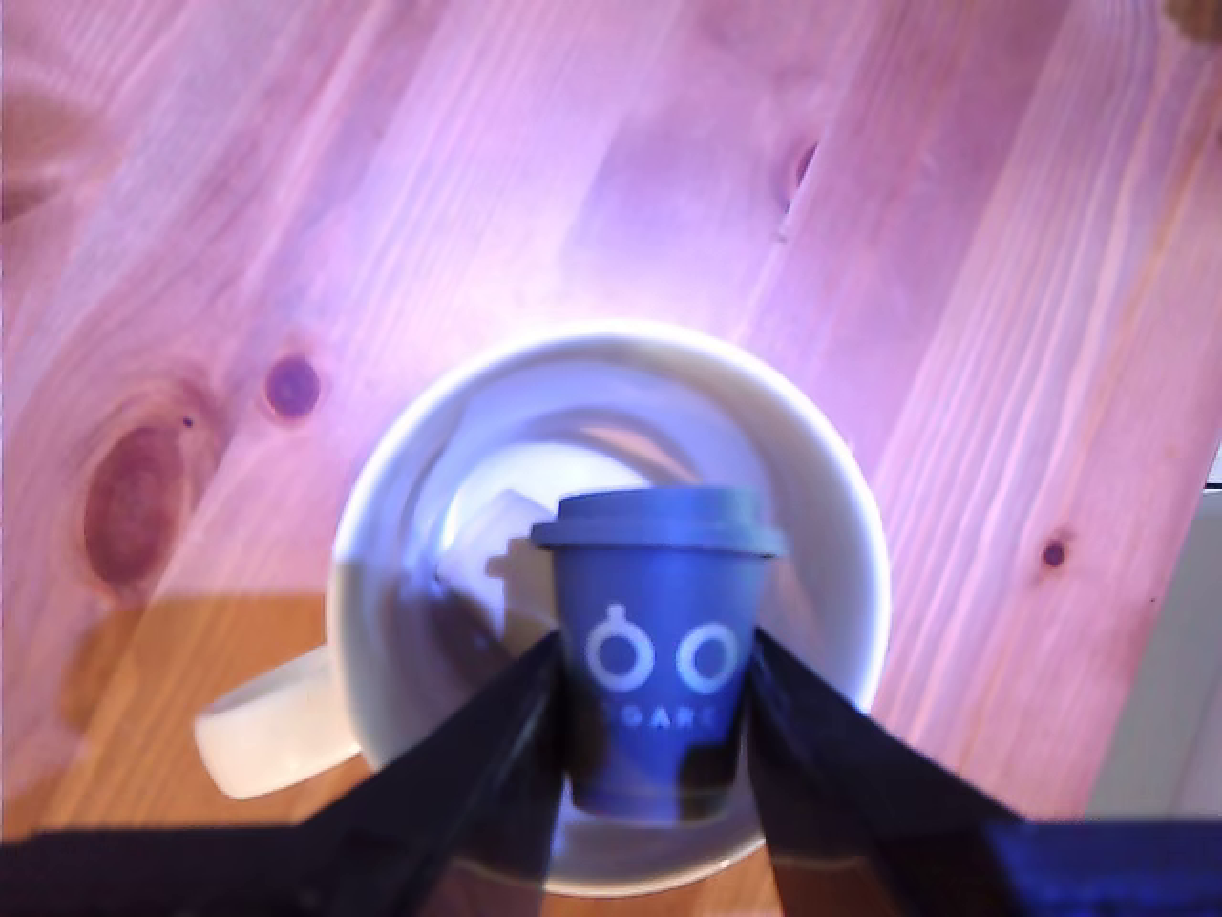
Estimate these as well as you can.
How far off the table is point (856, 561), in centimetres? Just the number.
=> 7.9
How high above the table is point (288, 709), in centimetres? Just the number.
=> 6.8
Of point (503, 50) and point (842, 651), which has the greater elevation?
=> point (842, 651)
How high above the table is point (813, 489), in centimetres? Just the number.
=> 7.5
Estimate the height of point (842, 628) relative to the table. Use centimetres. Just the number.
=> 7.6
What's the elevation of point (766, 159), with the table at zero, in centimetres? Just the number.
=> 0.0
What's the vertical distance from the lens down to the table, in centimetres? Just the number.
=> 20.4
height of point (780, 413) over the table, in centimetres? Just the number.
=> 8.0
